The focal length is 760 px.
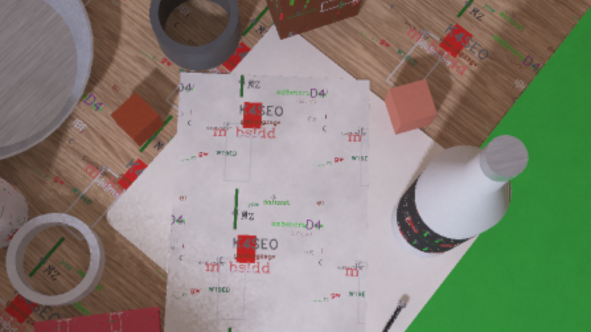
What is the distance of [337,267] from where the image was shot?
804 mm

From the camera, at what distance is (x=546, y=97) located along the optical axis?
172.0 cm

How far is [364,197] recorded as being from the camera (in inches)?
32.37

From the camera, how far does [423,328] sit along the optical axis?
5.239 ft

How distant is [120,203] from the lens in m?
0.816

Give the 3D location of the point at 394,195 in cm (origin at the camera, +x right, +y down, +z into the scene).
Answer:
(10.8, 3.2, 82.4)

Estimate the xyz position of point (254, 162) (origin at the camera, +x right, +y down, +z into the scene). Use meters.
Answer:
(-0.044, -0.004, 0.829)

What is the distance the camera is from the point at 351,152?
0.833 metres

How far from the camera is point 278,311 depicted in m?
0.793

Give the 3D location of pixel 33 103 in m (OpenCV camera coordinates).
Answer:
(-0.284, -0.067, 0.837)

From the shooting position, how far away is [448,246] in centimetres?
71.5

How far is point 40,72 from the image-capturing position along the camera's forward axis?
0.845 meters
